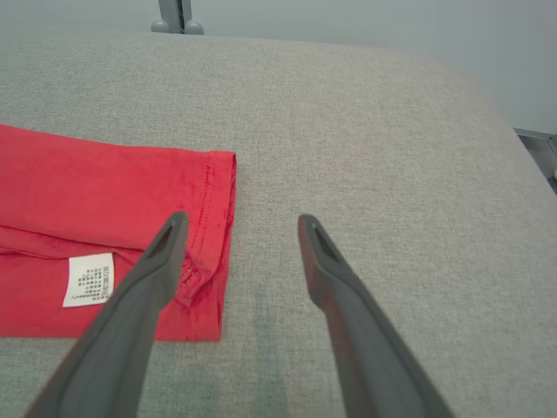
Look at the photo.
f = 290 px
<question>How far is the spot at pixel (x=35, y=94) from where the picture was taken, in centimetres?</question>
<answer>Maybe 22.7cm.</answer>
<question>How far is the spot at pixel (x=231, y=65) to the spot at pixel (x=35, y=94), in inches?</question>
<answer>About 7.4in.</answer>
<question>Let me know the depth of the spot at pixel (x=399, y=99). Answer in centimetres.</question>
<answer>Somewhere near 29.4cm.</answer>
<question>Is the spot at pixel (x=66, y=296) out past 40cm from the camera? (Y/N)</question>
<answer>N</answer>
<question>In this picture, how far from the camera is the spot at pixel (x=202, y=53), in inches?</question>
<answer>Roughly 11.8in from the viewpoint.</answer>
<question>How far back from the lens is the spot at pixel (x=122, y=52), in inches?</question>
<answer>It's 11.2in away.</answer>
